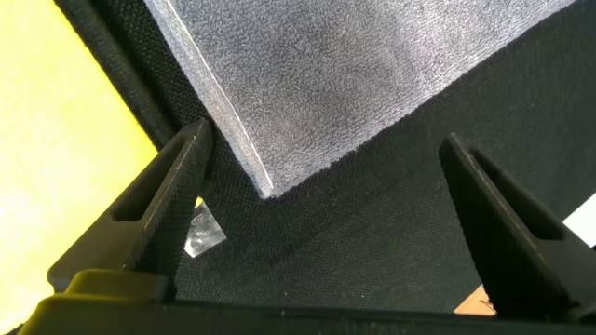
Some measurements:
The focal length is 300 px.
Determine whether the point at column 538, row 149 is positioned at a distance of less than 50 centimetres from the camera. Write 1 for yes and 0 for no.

1

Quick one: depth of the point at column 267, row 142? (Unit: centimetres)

Approx. 12.4 centimetres.

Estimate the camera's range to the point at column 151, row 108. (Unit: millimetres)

Approx. 106 millimetres.

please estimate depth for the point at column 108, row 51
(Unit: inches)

Approx. 3.8 inches.

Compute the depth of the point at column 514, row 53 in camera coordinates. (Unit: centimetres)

Approx. 17.6 centimetres.

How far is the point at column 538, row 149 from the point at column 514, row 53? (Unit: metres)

Approx. 0.078 metres.

